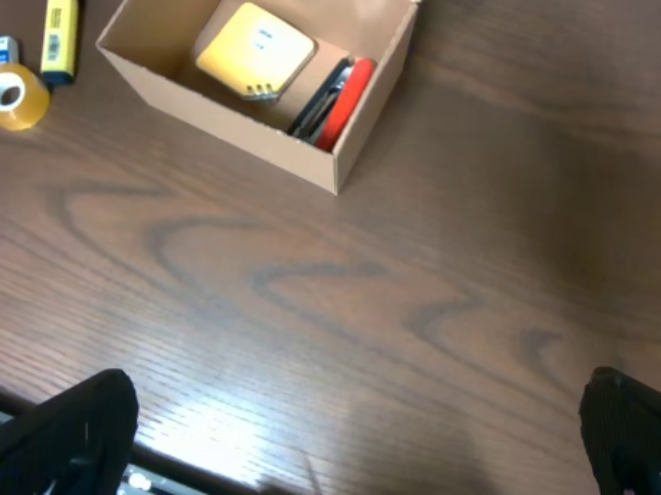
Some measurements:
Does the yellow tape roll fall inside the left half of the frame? Yes.
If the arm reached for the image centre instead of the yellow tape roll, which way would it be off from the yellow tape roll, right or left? Right.
